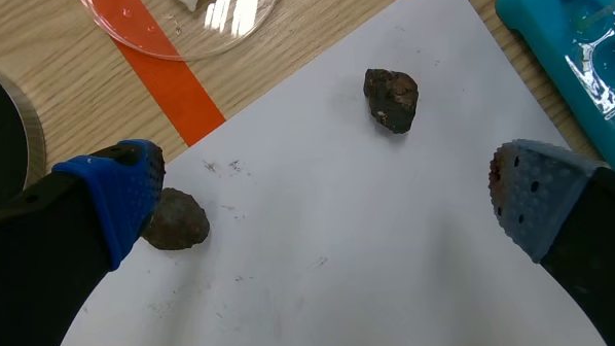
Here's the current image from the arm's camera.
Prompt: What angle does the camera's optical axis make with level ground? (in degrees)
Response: about 86°

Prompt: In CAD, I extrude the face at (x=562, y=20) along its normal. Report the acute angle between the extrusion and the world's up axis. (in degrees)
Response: about 4°

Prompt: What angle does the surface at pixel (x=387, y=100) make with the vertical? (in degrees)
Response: about 31°

